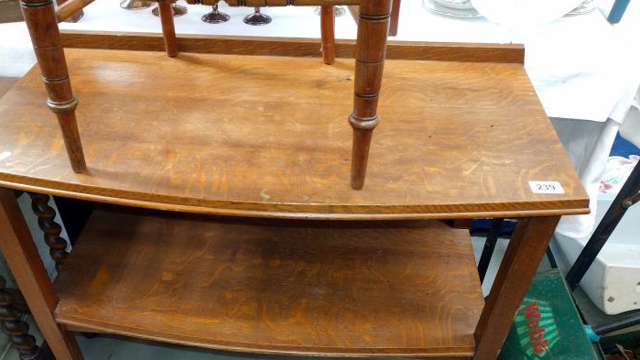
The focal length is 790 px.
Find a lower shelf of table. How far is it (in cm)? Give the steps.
Location: (275, 286)
Endpoints: (62, 275), (480, 297)
Size in pixels = √((480 − 62)² + (297 − 275)²) = 419 px
Actual size ≈ 86.4 cm
Depth = focal length × actual size / size in pixels = 790 × 86.4 / 419 = 162.9 cm
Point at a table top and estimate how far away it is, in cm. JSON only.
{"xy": [277, 137], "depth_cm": 137.4}
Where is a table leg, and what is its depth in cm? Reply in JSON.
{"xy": [493, 327], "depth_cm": 146.8}
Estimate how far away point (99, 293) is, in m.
1.622
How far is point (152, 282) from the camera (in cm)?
164.3
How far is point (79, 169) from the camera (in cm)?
131.4
